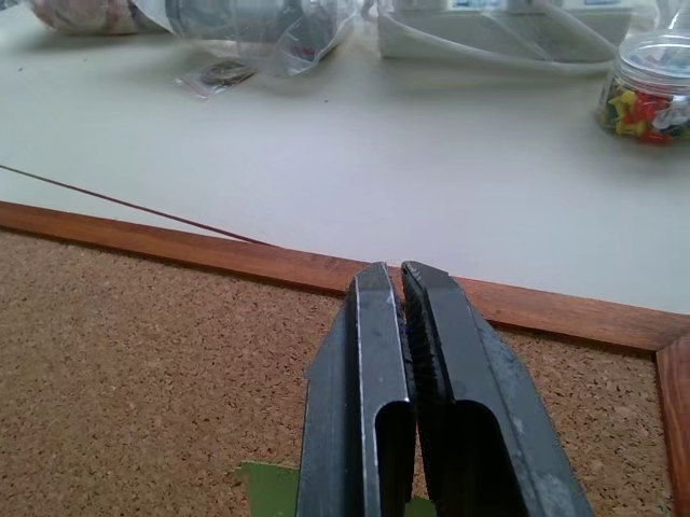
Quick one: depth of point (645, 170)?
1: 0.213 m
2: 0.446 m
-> 1
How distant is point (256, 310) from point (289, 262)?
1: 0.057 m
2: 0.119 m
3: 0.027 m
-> 3
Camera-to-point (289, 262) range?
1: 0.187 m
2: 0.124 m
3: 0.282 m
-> 1
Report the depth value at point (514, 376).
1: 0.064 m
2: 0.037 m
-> 1
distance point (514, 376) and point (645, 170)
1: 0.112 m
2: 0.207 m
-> 2
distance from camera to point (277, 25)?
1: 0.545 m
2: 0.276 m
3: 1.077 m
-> 2
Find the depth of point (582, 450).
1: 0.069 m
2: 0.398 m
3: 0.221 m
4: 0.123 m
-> 4
